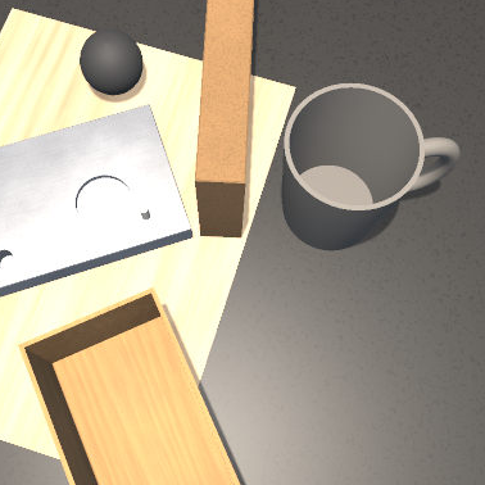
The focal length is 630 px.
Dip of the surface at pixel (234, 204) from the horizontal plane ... 90 deg
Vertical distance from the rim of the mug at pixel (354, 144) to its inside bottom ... 8 centimetres
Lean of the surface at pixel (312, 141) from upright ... 5 deg
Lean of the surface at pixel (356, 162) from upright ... 5 deg
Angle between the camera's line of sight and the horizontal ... 70 deg
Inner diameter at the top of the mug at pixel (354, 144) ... 7 centimetres
